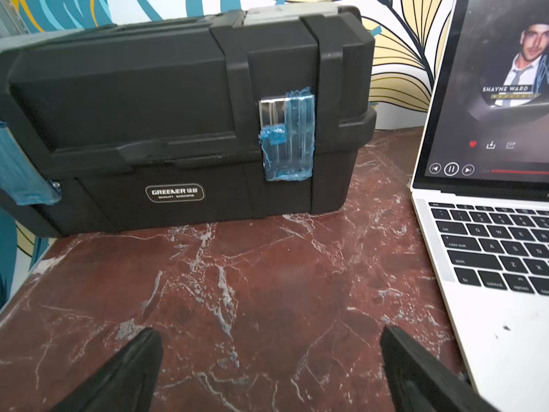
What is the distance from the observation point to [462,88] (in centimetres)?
24.3

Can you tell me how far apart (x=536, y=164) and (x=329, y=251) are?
0.802 feet

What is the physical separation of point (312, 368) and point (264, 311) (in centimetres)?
5.6

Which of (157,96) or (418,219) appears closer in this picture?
(157,96)

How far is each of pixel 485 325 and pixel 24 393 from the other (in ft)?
1.18

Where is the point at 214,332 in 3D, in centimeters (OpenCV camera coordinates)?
(-5.2, 10.2, 19.8)

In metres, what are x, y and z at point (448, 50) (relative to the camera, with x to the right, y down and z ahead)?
(0.174, -0.145, 0.234)

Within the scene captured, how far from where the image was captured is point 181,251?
261mm

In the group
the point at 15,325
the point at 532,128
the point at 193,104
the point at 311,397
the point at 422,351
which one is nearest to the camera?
the point at 422,351

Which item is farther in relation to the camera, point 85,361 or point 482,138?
point 482,138

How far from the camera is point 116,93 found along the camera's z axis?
17.8 centimetres

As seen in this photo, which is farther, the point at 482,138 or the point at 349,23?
the point at 482,138

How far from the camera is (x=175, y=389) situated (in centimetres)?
17.1

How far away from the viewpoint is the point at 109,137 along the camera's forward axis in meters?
0.20

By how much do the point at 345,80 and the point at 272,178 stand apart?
0.10 meters

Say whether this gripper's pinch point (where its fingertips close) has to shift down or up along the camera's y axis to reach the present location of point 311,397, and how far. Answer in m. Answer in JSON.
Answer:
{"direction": "down", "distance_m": 0.076}

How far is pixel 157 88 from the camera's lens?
177 mm

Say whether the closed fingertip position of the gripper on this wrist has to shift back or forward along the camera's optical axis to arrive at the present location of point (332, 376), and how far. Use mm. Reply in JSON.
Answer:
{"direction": "forward", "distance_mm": 76}

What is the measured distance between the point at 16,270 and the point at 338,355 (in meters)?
0.41

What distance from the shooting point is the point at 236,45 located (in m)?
0.17

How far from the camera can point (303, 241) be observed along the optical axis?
0.852ft

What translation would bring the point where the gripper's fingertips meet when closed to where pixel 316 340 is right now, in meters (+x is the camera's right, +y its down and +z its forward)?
(0.036, 0.052, 0.094)

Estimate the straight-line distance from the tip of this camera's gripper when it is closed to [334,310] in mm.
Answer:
127

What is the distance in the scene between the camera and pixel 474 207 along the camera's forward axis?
0.872ft

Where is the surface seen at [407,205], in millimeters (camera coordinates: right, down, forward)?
(164, 0, 287)

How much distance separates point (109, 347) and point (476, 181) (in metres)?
0.41

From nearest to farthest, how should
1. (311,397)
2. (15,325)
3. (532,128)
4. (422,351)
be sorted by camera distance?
(422,351)
(311,397)
(15,325)
(532,128)
